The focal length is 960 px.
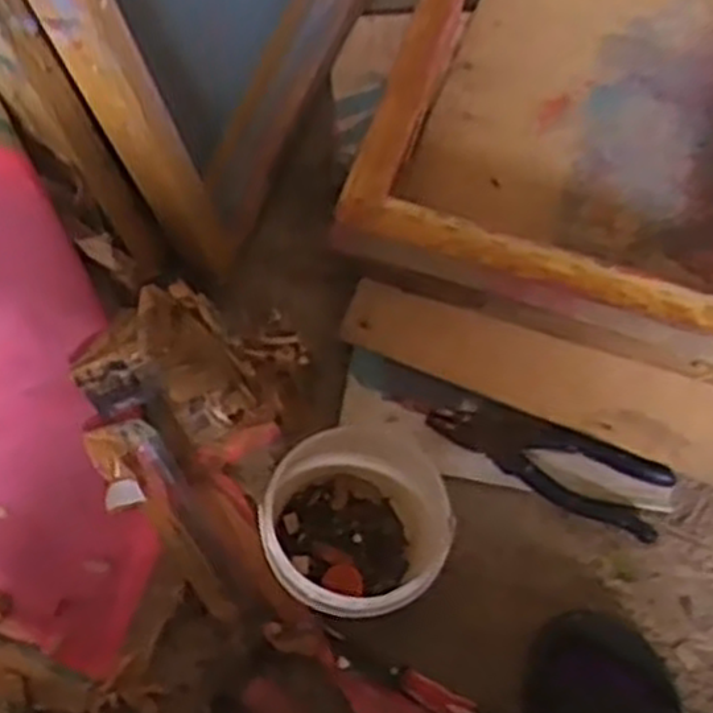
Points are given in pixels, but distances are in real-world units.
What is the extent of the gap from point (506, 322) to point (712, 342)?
14.9 cm

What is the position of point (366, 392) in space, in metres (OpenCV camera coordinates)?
(0.006, 0.031, 0.795)

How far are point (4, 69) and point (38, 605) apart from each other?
0.386m

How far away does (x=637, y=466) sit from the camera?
0.793 metres

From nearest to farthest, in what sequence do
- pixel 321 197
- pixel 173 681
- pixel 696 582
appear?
pixel 173 681 < pixel 696 582 < pixel 321 197

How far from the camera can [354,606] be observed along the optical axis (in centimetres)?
63.3

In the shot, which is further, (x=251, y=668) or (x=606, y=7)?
(x=606, y=7)

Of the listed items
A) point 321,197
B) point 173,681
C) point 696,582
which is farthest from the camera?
point 321,197

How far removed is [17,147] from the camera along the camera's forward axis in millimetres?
656

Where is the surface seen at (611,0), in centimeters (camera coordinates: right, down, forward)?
(22.0, -31.0, 92.4)

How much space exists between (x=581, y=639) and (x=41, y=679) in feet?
1.309

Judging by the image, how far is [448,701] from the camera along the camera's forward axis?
706 millimetres

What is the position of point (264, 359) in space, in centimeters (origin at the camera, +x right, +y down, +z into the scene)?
(-7.4, 0.4, 76.3)

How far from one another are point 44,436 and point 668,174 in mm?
577

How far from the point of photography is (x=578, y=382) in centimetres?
79.7

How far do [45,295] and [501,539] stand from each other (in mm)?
399

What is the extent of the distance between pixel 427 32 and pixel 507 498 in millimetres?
382

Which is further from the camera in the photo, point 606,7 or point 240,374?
point 606,7

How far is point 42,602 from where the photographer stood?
27.61 inches

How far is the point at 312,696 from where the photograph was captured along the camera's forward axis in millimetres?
706

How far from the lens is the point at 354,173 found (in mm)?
790

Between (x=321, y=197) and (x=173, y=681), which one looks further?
(x=321, y=197)

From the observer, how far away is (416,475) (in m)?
0.680
